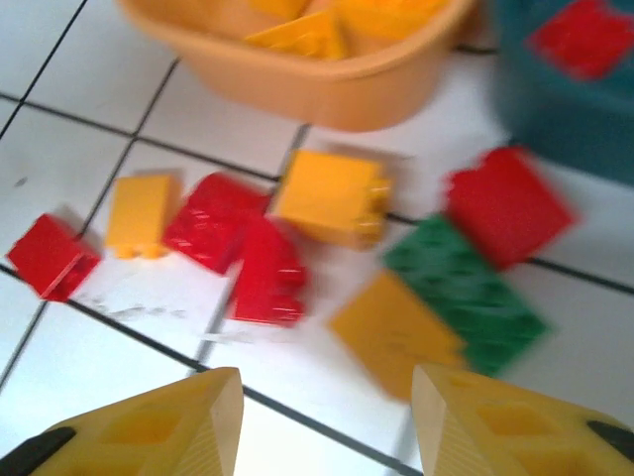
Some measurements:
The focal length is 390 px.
Input: Teleop here, how wide is the smooth red plastic brick at <500, 203> so I can set the jaws?
Output: 3.3 cm
Input: How far apart, point to point, are the dark teal container at <578, 123> and the orange container at <370, 89>?
Output: 7.5 cm
Input: Tell me how far into the scene the dark teal container at <578, 123> sits, measured from the camera.
Output: 13.4 cm
Input: Estimate how far from the lens the smooth red plastic brick at <500, 203> is.
Output: 14.7 cm
Input: Depth reading at the orange container at <370, 89>?
Output: 15.6 cm
Input: Straight-line distance, the small green brick at <434, 260> to the smooth red plastic brick at <500, 203>?
Output: 3.3 cm
